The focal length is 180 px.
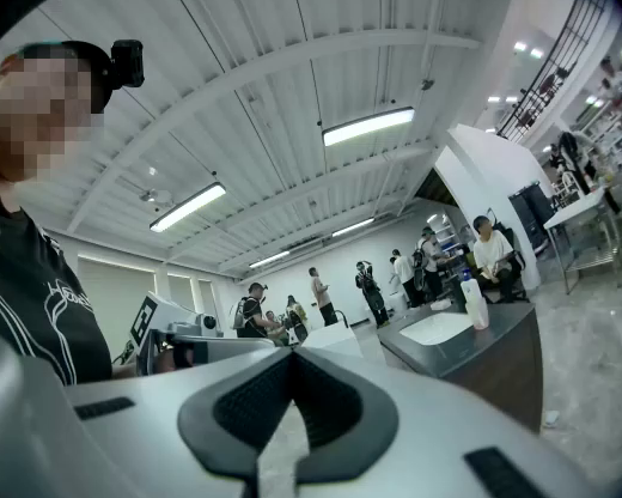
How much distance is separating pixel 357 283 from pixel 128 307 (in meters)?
4.745

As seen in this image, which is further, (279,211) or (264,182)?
(279,211)

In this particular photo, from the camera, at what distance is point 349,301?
4.713m

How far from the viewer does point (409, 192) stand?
4.014m

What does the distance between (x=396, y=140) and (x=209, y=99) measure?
8.768 feet

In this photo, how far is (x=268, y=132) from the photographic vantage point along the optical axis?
1.732 meters

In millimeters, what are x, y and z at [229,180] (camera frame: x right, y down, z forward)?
(-1043, -906, 2123)

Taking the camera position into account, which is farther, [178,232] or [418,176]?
[418,176]

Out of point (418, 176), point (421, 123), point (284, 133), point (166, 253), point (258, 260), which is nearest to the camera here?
point (284, 133)

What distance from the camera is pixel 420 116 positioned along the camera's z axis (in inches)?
85.10

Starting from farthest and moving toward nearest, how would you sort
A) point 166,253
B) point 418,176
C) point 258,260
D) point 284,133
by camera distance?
point 258,260 > point 418,176 > point 166,253 > point 284,133

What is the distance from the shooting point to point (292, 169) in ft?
7.993

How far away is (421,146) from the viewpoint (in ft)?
8.800

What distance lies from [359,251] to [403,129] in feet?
10.260

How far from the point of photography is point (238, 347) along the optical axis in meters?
0.126

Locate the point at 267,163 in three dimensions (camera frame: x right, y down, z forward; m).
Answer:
(-0.537, -1.094, 2.140)

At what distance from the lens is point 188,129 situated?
51.13 inches

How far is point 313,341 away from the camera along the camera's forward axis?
236.2cm

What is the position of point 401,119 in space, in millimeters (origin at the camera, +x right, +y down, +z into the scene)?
(1050, -1477, 1737)

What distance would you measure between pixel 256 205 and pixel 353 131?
1.814 meters

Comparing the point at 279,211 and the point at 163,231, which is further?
the point at 279,211

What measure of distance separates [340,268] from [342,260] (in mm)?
236

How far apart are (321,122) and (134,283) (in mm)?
3748
